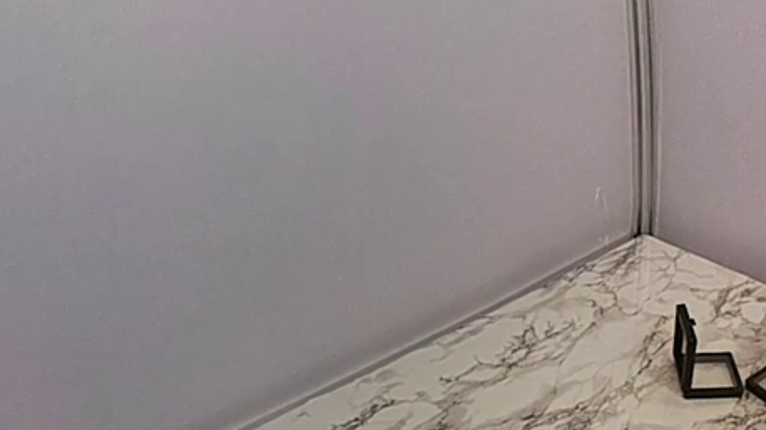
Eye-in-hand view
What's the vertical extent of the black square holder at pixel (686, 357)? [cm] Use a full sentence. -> The black square holder at pixel (686, 357) stands 7.9 centimetres high.
